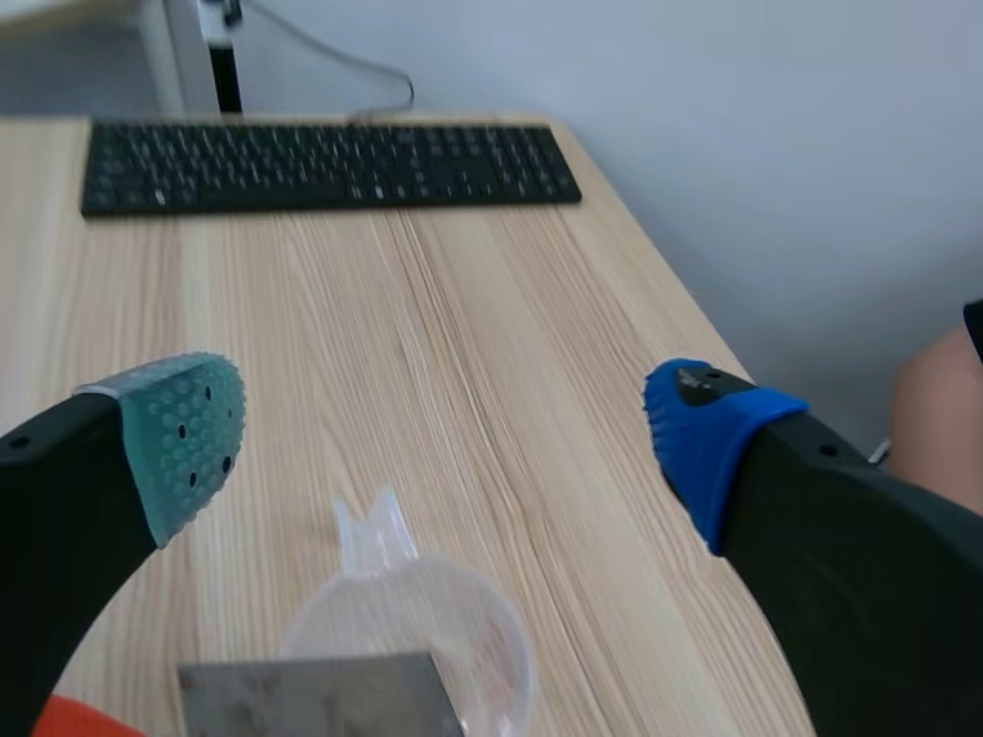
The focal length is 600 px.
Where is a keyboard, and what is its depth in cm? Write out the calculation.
Position in the image: (324, 161)
Endpoints: (85, 169), (569, 169)
Size in pixels = 569 − 85 = 484 px
Real size ≈ 40.9 cm
Distance from the camera = focal length × real size / size in pixels = 600 × 40.9 / 484 = 50.7 cm
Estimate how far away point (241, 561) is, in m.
0.311
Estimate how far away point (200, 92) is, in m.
0.832
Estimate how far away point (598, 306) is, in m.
0.485
